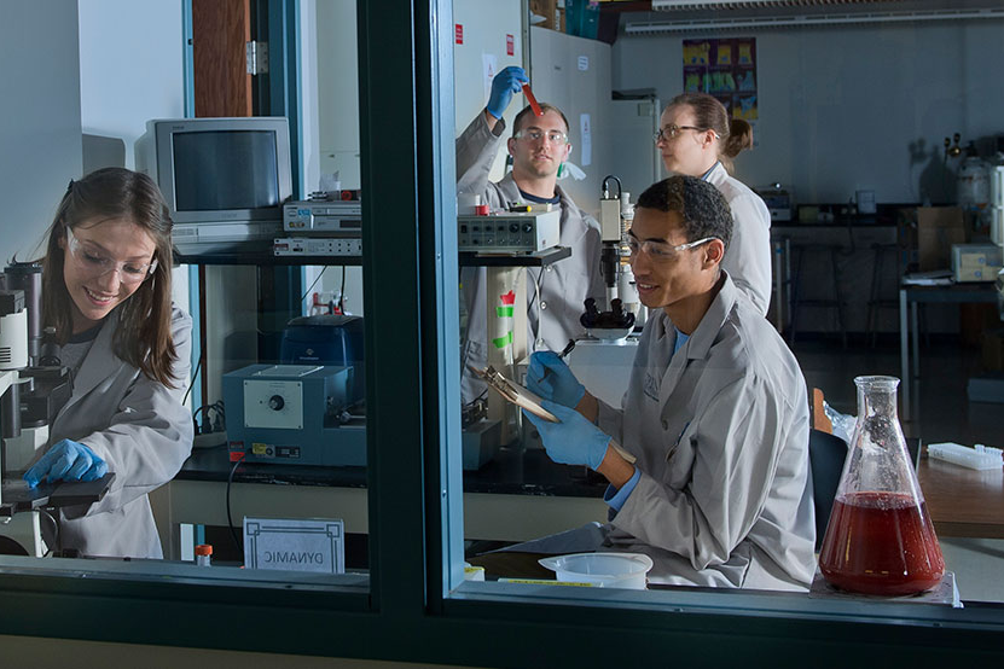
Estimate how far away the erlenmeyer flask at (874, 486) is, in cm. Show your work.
Opposite edges: (882, 376), (882, 596)
Physical size ≈ 20.7 cm
Size in pixels = 596 − 376 = 220 px
Focal length ≈ 1430 px
Distance = focal length × physical size ÷ size in pixels = 1430 × 20.7 ÷ 220 = 134.6 cm
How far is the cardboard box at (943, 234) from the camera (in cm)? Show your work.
Opposite edges: (935, 206), (935, 270)
Physical size ≈ 15.9 cm
Size in pixels = 270 − 206 = 64 px
Distance = focal length × physical size ÷ size in pixels = 1430 × 15.9 ÷ 64 = 355.3 cm
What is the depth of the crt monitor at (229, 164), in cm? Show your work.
Opposite edges: (151, 170), (291, 170)
Physical size ≈ 32.8 cm
Size in pixels = 291 − 151 = 140 px
Distance = focal length × physical size ÷ size in pixels = 1430 × 32.8 ÷ 140 = 335.0 cm
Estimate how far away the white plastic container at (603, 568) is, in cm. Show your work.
Opposite edges: (541, 565), (653, 565)
Physical size ≈ 12.3 cm
Size in pixels = 653 − 541 = 112 px
Distance = focal length × physical size ÷ size in pixels = 1430 × 12.3 ÷ 112 = 157.0 cm
